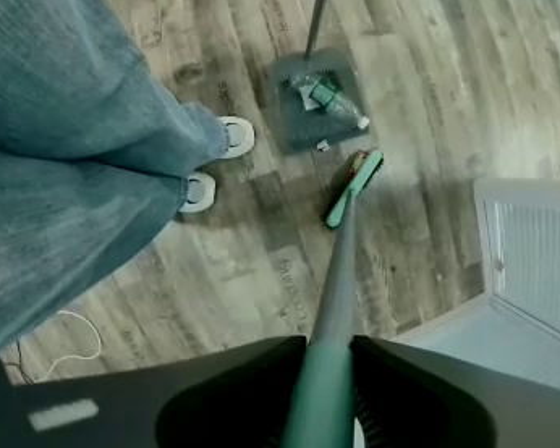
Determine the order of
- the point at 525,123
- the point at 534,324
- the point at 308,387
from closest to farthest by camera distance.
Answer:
the point at 308,387 → the point at 534,324 → the point at 525,123

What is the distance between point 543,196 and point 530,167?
0.453 metres

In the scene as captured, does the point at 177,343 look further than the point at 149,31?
Yes

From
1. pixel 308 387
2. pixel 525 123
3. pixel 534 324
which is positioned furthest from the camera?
pixel 525 123

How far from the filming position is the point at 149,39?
0.638 metres

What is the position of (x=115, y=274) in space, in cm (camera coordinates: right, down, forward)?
(-55.7, 16.6, 77.7)

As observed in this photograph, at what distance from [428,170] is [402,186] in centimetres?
11.1

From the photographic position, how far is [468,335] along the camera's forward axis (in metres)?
0.666

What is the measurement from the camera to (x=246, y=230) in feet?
2.424

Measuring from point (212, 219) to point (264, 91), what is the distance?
0.400m

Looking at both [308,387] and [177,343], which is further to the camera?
[177,343]

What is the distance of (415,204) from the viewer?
0.715m

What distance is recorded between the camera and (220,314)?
31.26 inches

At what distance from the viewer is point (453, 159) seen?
26.87 inches

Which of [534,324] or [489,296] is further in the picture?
[489,296]

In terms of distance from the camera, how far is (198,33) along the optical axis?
0.633 m

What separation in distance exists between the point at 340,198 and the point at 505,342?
74.5 centimetres

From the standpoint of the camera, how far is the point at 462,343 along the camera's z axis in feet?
2.140

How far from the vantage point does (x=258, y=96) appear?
2.188 feet

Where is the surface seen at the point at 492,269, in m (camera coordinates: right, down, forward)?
(0.800, 0.183, 0.708)

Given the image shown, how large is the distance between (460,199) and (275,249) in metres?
0.662

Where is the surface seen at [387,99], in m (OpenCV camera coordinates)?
(0.320, -0.391, 0.656)

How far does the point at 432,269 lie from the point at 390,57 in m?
0.744
